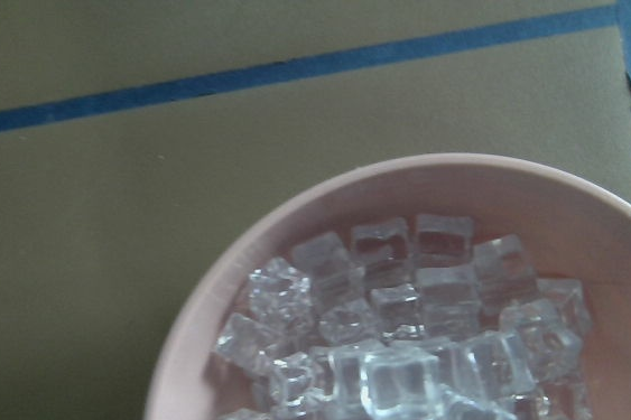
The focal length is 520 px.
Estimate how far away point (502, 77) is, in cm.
25.5
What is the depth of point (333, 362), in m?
0.211
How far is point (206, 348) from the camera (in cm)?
19.9
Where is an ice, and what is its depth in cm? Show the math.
Location: (443, 241)
Edge pixels: (416, 240), (471, 240)
Apparent size = 471 − 416 = 55 px
True size ≈ 2.2 cm
Depth = focal length × true size / apparent size = 520 × 2.2 / 55 = 20.8 cm
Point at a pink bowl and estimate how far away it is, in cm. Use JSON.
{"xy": [581, 232], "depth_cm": 18.5}
